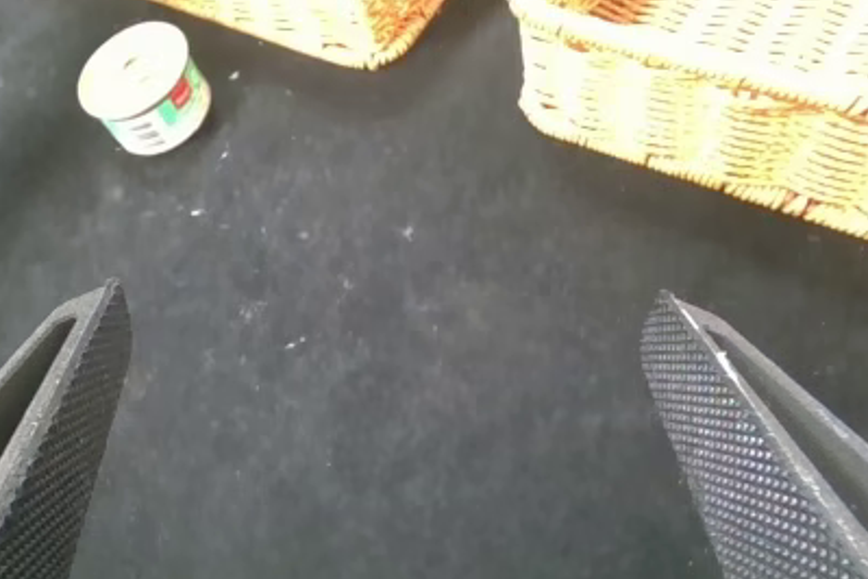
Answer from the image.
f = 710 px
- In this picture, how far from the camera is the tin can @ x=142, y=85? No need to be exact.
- 38 centimetres
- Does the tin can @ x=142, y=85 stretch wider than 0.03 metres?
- yes
